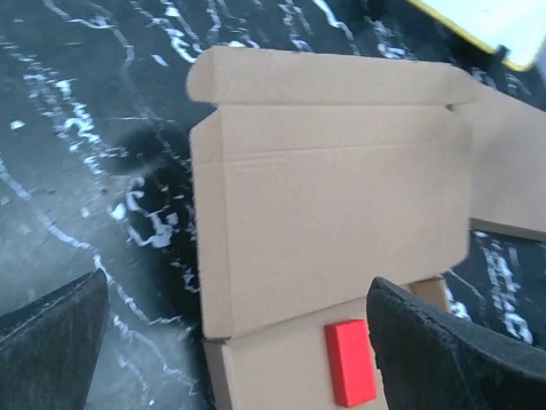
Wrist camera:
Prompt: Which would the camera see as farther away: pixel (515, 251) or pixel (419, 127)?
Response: pixel (515, 251)

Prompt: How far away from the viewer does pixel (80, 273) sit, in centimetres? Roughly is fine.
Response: 25 cm

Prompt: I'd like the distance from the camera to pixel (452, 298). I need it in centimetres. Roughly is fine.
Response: 41 cm

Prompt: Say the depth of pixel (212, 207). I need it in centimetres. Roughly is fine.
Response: 23 cm

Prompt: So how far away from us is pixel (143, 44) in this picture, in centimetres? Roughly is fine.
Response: 30 cm

